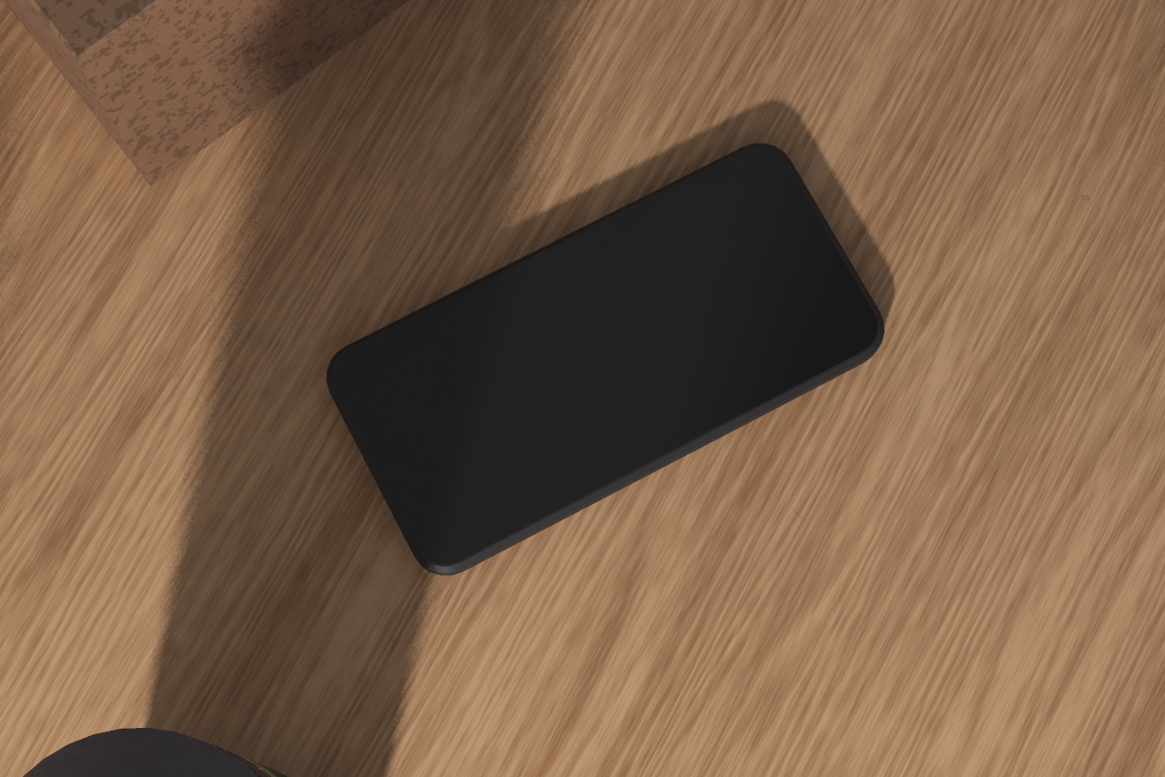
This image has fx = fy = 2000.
Q1. how far away is pixel <450, 405> from the camera in this shot
Answer in mm. A rough figure will do.
A1. In camera coordinates, pixel <450, 405> has a depth of 538 mm.

Q2. What distance separates the phone at <602, 358> from pixel <1013, 36>? Answer in mm. A rough figure will do.
A2. The phone at <602, 358> and pixel <1013, 36> are 154 mm apart.

Q3. Estimate depth: pixel <430, 529>. Answer in mm. A rough figure will do.
A3. From where the picture was taken, pixel <430, 529> is about 530 mm away.

Q4. What's the camera's distance to pixel <294, 9>? Answer in mm. A rough figure will do.
A4. The range from the camera to pixel <294, 9> is 530 mm.

Q5. What is the distance between the camera and the phone at <602, 358>? Answer in mm. A rough figure will do.
A5. The distance from the camera to the phone at <602, 358> comes out to 542 mm.

Q6. Pixel <1013, 36> — depth? Answer in mm. A rough figure will do.
A6. From where the picture was taken, pixel <1013, 36> is about 575 mm away.

Q7. Roughly how far is pixel <509, 511> from pixel <814, 270> in the actual scene? Answer in mm. A rough figure will do.
A7. A string stretched from pixel <509, 511> to pixel <814, 270> would measure 107 mm.

Q8. Please report the distance between the lens and pixel <814, 270>. Answer in mm. A rough figure will do.
A8. Pixel <814, 270> has a depth from the camera of 549 mm.

